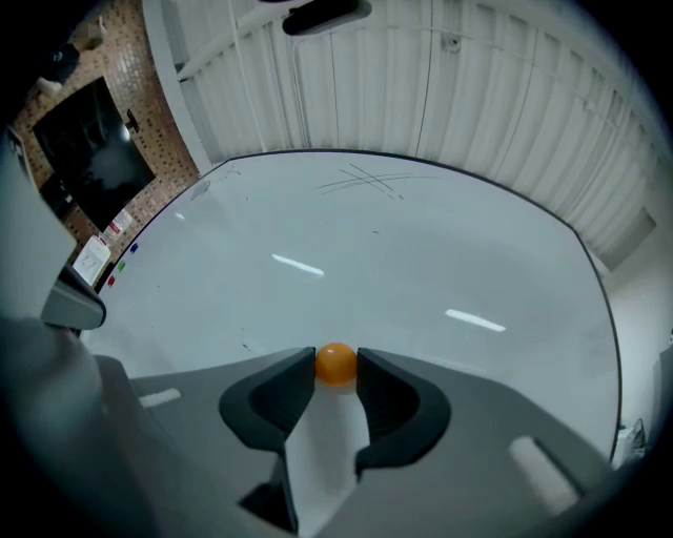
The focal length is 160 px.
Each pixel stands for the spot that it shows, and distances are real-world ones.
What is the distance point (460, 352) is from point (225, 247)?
0.900 ft

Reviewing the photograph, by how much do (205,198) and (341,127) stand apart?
1.537 meters

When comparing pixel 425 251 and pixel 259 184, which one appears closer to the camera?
pixel 425 251

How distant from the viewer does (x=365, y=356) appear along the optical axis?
0.093m

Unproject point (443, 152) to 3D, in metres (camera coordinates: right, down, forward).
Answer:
(0.973, -1.066, 1.116)

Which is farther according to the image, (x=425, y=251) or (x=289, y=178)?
(x=289, y=178)

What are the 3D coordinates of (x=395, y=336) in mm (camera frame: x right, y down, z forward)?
(44, 52, 111)

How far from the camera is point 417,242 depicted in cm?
16.4

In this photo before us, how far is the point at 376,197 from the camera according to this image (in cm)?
22.2

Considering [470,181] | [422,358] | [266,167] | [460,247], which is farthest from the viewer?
[266,167]

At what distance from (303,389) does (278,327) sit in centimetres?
5.3

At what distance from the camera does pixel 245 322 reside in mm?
125

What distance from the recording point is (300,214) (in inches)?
8.21

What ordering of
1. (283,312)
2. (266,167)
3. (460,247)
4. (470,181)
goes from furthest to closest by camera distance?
(266,167)
(470,181)
(460,247)
(283,312)

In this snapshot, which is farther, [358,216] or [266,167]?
[266,167]

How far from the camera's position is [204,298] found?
5.54 inches

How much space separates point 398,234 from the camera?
0.173 meters

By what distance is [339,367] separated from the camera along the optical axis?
4.00 inches

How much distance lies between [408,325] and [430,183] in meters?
0.265

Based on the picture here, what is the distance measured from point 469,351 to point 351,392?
0.315 ft

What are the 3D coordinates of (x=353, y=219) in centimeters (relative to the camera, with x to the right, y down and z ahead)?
(2.0, -6.2, 19.4)

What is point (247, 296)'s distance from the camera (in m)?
0.140

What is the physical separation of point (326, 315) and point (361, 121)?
5.669 feet
